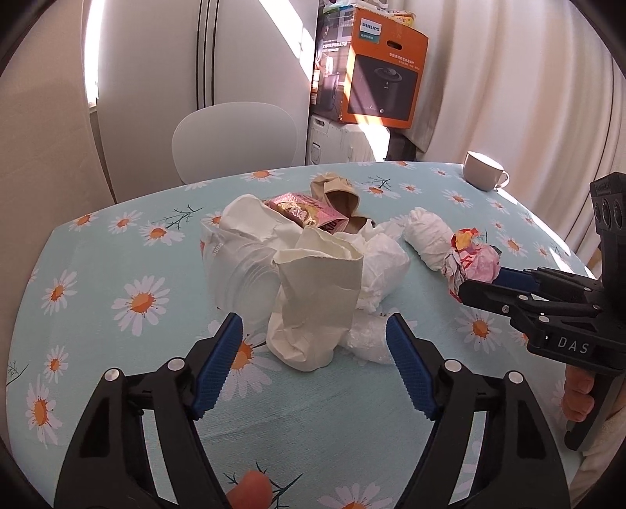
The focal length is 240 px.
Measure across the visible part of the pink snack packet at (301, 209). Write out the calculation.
Actual span ≈ 6.9 cm
Opposite edges: (271, 199), (345, 225)
Apparent span = √((345 − 271)² + (225 − 199)²) = 78 px
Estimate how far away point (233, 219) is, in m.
0.186
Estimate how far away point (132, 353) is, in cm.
13.1
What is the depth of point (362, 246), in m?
0.159
